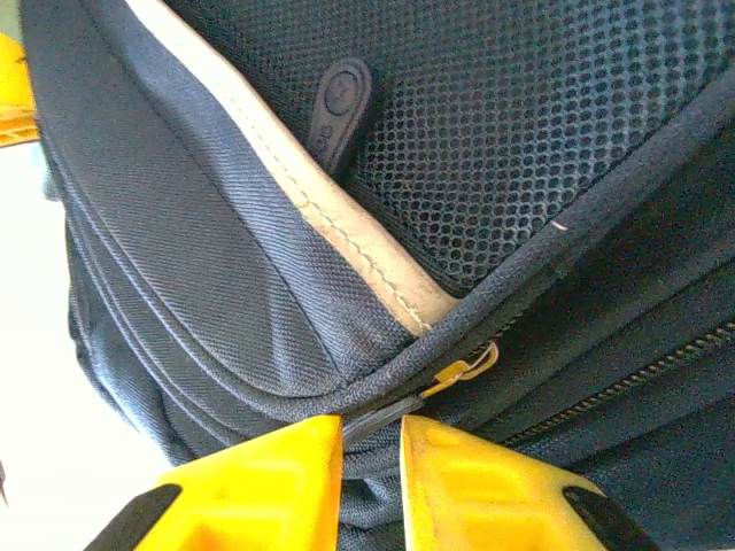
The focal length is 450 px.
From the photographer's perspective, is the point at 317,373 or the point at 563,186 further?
the point at 317,373

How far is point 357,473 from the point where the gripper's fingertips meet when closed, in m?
0.01

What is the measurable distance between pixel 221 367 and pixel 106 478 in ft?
0.76

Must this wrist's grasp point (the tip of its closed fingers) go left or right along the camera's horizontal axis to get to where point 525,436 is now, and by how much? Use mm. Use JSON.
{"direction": "right", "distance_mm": 31}

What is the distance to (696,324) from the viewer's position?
0.08 meters

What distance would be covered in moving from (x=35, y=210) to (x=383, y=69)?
421 millimetres

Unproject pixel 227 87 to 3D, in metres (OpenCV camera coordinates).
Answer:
(-0.030, -0.041, 0.099)

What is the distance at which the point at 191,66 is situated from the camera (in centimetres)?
10.4

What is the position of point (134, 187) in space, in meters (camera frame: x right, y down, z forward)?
(-0.065, -0.025, 0.127)

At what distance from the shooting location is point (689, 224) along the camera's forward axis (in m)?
0.08

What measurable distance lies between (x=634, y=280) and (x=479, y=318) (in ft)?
0.10

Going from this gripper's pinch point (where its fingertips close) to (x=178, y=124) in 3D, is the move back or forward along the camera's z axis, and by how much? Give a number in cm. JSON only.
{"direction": "forward", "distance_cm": 2.5}

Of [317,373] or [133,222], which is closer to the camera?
[317,373]

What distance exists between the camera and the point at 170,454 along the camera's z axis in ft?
0.52

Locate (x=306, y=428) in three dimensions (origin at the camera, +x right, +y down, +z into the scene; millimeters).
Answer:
(-11, 28, 83)

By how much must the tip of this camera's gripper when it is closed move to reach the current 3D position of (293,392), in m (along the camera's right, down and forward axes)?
(-0.017, -0.009, 0.003)

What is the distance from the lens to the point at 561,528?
0.06 meters

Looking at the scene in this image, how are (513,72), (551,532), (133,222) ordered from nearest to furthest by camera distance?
(551,532) → (513,72) → (133,222)

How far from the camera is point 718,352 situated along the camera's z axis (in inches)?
3.11

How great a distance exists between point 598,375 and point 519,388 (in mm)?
15

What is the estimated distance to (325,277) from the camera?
9.0 centimetres

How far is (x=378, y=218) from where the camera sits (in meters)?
0.09

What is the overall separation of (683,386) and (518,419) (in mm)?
30

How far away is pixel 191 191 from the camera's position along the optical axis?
11.7 centimetres

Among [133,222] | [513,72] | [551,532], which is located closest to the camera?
[551,532]

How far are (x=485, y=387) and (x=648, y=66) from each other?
0.06 metres

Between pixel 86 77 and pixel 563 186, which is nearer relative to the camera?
pixel 563 186
